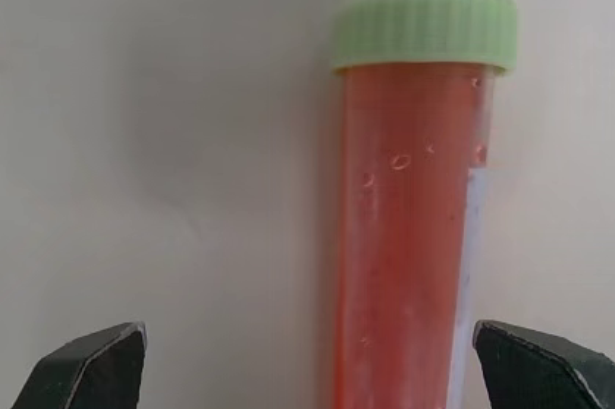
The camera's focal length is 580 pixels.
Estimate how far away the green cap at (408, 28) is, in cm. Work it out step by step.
Actual size ≈ 3.3 cm
Edges: (337, 28), (516, 29)
Size in the image = √((516 - 337)² + (29 - 28)²) = 179 px
Distance from the camera = focal length · actual size / size in the image = 580 · 3.3 / 179 = 10.7 cm
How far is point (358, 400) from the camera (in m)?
0.121
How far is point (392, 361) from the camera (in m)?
0.116
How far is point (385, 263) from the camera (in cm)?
11.2
